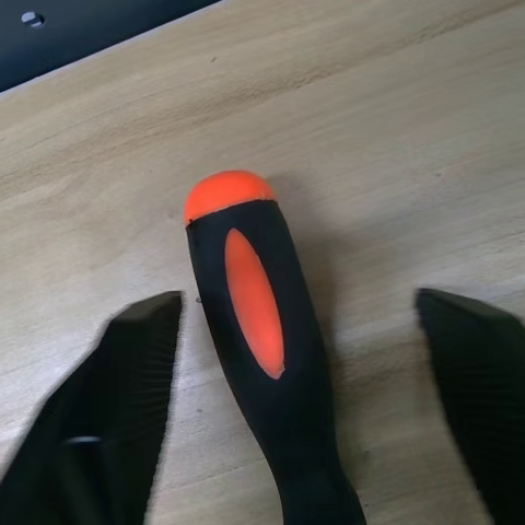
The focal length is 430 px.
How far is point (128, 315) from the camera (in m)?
0.088
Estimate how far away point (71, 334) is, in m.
0.131
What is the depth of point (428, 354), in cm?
11.1
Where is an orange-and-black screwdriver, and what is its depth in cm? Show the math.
Position in the image: (263, 323)
Edges: (223, 369), (321, 339)
Apparent span = sqrt((321 - 223)^2 + (369 - 339)^2) = 102 px
Physical span: about 2.4 cm
Depth = focal length * physical span / apparent span = 430 * 2.4 / 102 = 10.1 cm
